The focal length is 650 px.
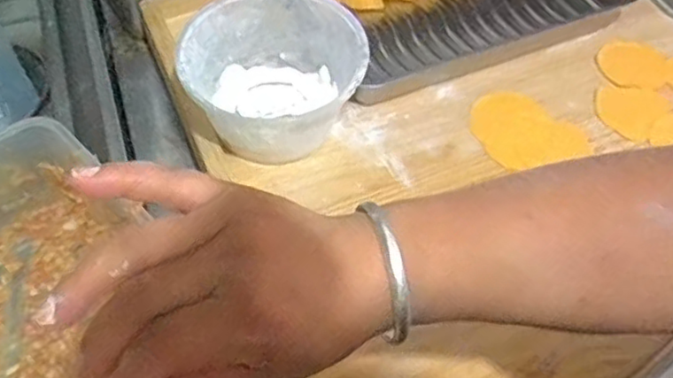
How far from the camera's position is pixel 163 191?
24.3 centimetres

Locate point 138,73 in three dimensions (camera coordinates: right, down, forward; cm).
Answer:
(-23.0, -13.4, 73.9)

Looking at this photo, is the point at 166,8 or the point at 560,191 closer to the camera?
the point at 560,191

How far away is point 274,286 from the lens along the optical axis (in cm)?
23.1

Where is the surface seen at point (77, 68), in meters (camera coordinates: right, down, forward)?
(-0.299, -0.139, 0.728)

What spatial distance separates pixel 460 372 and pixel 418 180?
0.179 meters

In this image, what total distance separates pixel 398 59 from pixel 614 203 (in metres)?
0.449

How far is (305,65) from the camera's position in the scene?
2.190ft

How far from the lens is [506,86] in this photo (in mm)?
680

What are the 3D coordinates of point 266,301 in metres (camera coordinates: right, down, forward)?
(-0.025, 0.039, 0.228)

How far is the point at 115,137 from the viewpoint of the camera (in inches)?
25.44

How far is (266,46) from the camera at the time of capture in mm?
658

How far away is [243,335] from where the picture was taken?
0.225 meters

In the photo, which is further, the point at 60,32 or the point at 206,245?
the point at 60,32

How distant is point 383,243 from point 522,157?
0.398 metres

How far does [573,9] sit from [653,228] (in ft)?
1.780

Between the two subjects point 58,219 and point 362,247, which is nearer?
point 362,247

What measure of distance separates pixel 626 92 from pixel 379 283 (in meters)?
0.515

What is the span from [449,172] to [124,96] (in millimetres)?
369

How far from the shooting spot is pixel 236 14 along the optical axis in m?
0.626

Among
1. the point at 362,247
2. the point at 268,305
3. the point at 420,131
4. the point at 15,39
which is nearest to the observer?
the point at 268,305

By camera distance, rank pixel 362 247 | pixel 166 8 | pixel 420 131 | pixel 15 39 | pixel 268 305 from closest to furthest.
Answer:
1. pixel 268 305
2. pixel 362 247
3. pixel 420 131
4. pixel 166 8
5. pixel 15 39

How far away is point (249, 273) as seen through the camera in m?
0.228
